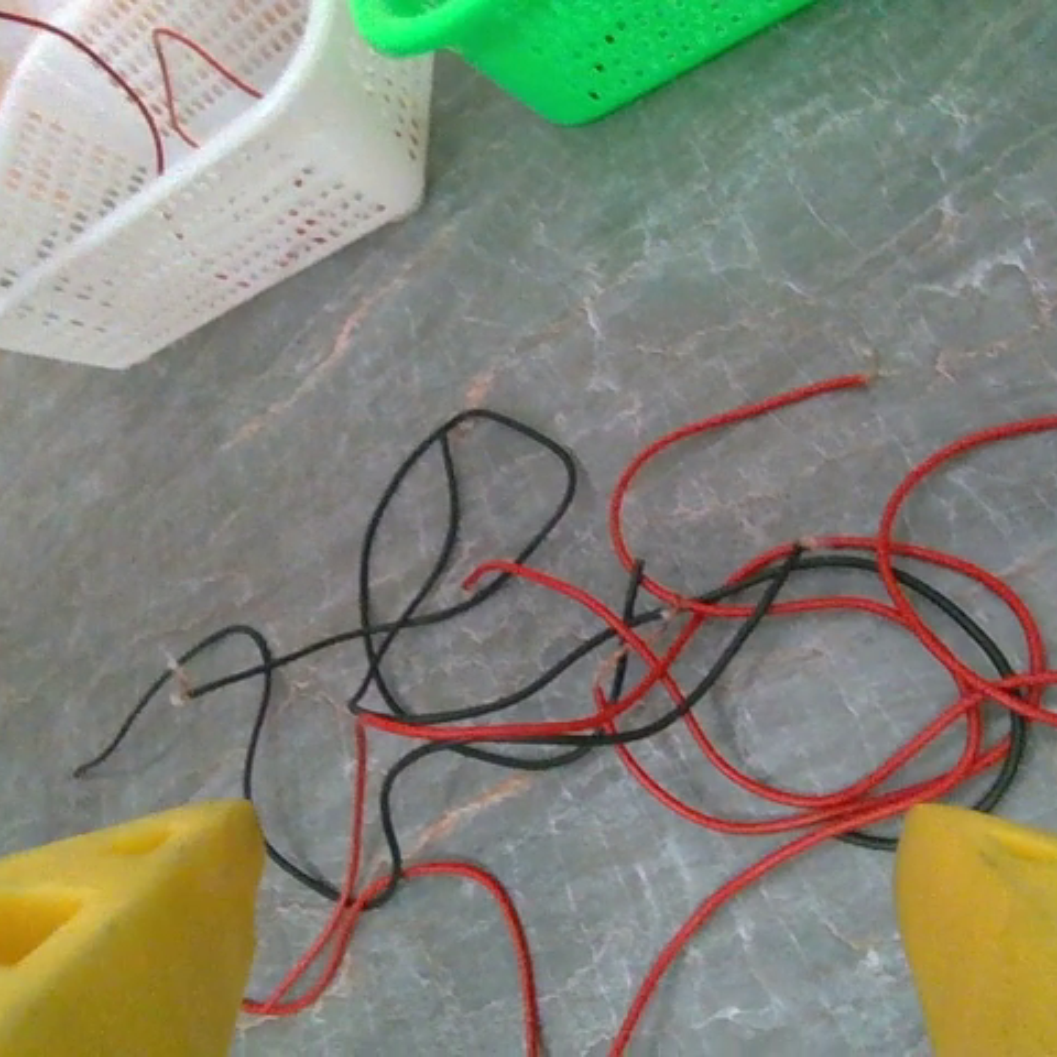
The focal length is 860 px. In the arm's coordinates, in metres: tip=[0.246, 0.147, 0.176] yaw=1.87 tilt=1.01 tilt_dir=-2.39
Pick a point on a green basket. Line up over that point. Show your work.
Green basket: at (578, 60)
Going straight down, the gripper lands at: (951, 873)
Error right in the picture ≈ -0.079 m
Error up in the picture ≈ 0.301 m
Picture right, in the arm's axes = (cos(yaw), sin(yaw)) = (cos(1.87), sin(1.87)) = (-0.295, 0.956)
Picture up, in the arm's axes = (-sin(yaw), cos(yaw)) = (-0.956, -0.295)
Move = error right × picture right + error up × picture up = -0.079 × (-0.295, 0.956) + 0.301 × (-0.956, -0.295) = (-0.264, -0.164) m
Goal = tip + move = (0.246, 0.147) + (-0.264, -0.164) = (-0.018, -0.017) m
Distance to move = √((-0.264)² + (-0.164)²) = 0.311 m
Lined up already (within 0.02 m)? 0.311 ≥ 0.02, so no
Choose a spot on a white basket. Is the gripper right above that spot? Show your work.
White basket: at (82, 258)
Going straight down, the gripper lands at: (951, 873)
Error right in the picture ≈ -0.326 m
Error up in the picture ≈ 0.277 m
Picture right, in the arm's axes = (cos(yaw), sin(yaw)) = (cos(1.87), sin(1.87)) = (-0.295, 0.956)
Picture up, in the arm's axes = (-sin(yaw), cos(yaw)) = (-0.956, -0.295)
Move = error right × picture right + error up × picture up = -0.326 × (-0.295, 0.956) + 0.277 × (-0.956, -0.295) = (-0.169, -0.393) m
Goal = tip + move = (0.246, 0.147) + (-0.169, -0.393) = (0.077, -0.246) m
Distance to move = √((-0.169)² + (-0.393)²) = 0.428 m
Lined up (within 0.02 m)? 0.428 ≥ 0.02, so no
